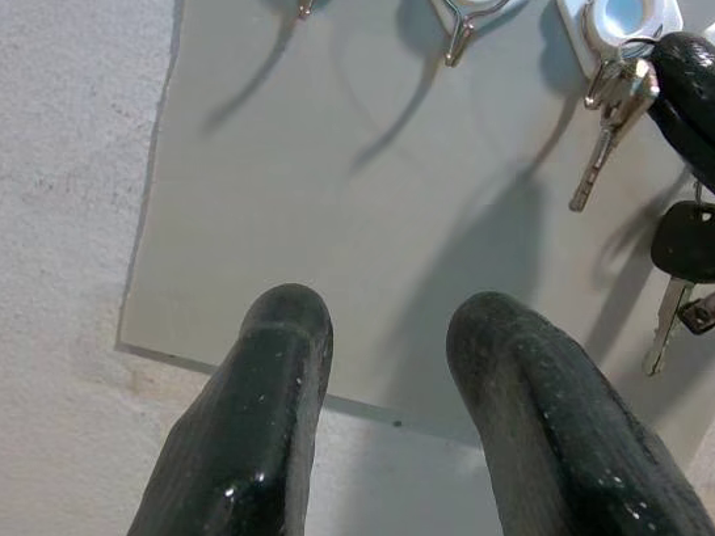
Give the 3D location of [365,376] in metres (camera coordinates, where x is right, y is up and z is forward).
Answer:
(0.004, -0.053, 0.261)

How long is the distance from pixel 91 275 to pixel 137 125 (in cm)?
7.4

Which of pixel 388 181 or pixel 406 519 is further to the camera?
pixel 406 519

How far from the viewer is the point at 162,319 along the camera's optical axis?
0.251 metres

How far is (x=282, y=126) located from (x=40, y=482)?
228 mm

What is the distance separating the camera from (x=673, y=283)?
0.239 metres

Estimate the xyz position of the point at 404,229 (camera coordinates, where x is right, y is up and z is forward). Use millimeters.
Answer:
(21, 17, 240)

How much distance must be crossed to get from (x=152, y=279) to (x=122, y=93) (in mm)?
82

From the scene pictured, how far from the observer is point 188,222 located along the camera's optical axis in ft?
0.780

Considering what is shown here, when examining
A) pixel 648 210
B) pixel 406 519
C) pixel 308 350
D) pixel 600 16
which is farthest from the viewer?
pixel 406 519

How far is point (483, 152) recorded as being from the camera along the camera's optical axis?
231 millimetres

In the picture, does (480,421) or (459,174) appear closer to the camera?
(480,421)

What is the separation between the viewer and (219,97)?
0.731 ft

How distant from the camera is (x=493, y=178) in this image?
0.769 ft

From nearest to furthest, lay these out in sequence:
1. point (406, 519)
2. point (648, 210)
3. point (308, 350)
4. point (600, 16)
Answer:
point (308, 350)
point (600, 16)
point (648, 210)
point (406, 519)

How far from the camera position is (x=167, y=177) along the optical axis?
23.2cm

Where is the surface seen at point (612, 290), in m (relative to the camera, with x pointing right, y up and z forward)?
(0.119, -0.010, 0.249)

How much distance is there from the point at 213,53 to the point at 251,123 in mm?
32

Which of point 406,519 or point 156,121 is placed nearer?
point 156,121

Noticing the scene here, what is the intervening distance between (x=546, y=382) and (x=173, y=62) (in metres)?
0.207

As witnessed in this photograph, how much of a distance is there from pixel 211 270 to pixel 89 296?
0.060 meters

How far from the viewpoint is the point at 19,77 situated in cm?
22.0

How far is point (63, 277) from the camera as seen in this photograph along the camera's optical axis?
0.246m
